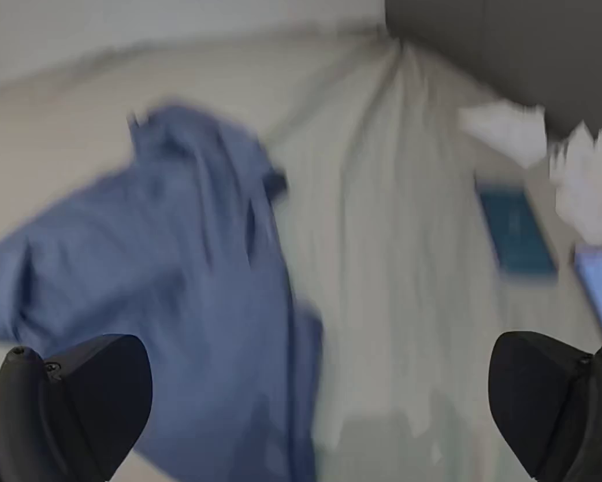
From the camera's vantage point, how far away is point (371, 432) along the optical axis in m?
0.218

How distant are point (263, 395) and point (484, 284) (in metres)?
0.227

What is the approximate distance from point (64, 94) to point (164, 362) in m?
0.979

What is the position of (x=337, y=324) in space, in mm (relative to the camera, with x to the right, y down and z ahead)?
(31, 74, 282)

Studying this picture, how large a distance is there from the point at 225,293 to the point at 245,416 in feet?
0.380

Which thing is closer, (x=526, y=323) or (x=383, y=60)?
(x=526, y=323)

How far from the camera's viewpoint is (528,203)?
354 mm

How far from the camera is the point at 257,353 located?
256 mm

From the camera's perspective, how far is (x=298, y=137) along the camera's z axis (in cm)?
49.6

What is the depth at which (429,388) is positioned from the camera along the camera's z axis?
23.5cm

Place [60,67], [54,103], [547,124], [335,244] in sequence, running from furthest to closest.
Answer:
[60,67]
[54,103]
[547,124]
[335,244]

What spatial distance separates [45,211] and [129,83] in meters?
0.564

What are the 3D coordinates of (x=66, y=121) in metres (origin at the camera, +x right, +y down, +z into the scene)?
(-0.573, -0.257, 0.626)

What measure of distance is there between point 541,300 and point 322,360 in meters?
0.222

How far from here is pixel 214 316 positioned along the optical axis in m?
0.283

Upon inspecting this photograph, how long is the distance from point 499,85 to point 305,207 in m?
0.540

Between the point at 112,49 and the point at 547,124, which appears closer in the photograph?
the point at 547,124

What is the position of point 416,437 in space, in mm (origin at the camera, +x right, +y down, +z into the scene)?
(81, 150, 211)

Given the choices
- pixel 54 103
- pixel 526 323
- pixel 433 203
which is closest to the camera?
pixel 526 323

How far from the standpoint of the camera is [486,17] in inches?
20.52

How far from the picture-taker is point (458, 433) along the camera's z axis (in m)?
0.207

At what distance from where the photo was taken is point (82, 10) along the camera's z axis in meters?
0.961

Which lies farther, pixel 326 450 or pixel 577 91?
pixel 577 91
